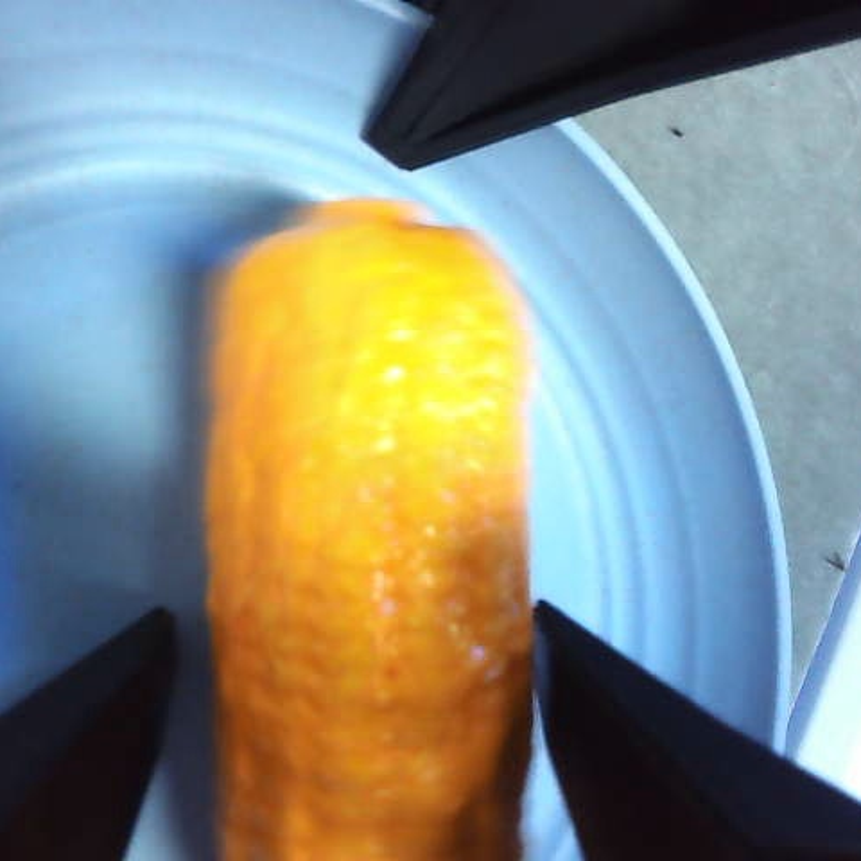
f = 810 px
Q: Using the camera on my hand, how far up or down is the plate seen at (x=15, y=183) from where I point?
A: up: 0.062 m
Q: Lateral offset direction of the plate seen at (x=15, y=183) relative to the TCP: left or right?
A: left
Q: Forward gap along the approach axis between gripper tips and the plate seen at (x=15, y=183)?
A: 0.030 m
